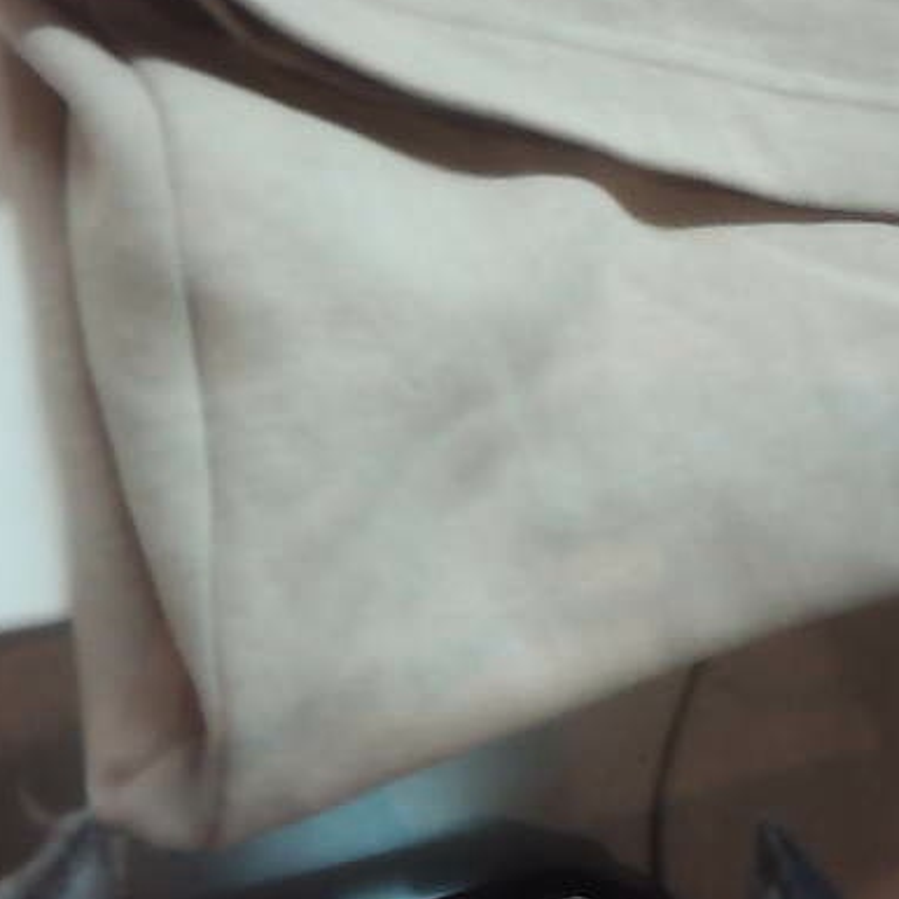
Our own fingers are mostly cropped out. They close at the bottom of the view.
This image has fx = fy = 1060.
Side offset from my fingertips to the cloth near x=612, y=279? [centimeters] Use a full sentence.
Compared with the fingertips, the cloth near x=612, y=279 sits off to the side by 2.2 centimeters right.

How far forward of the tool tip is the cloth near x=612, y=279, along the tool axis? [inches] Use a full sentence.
For the fingertips to be even with the cloth near x=612, y=279, the arm must advance 3.7 inches.

